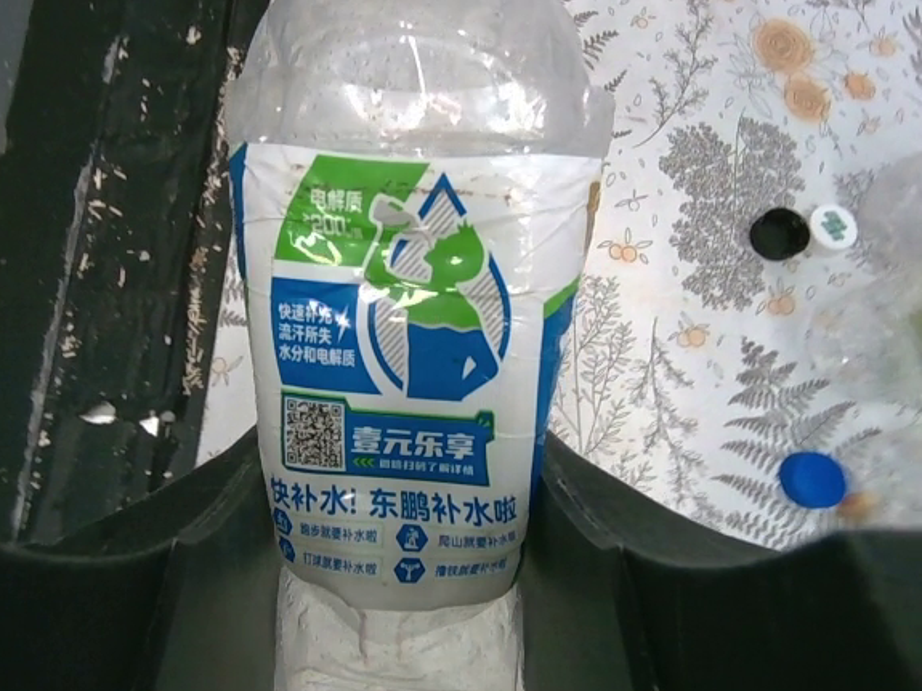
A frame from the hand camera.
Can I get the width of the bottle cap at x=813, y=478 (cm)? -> 3.3cm
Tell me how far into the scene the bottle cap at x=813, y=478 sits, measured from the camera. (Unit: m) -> 0.332m
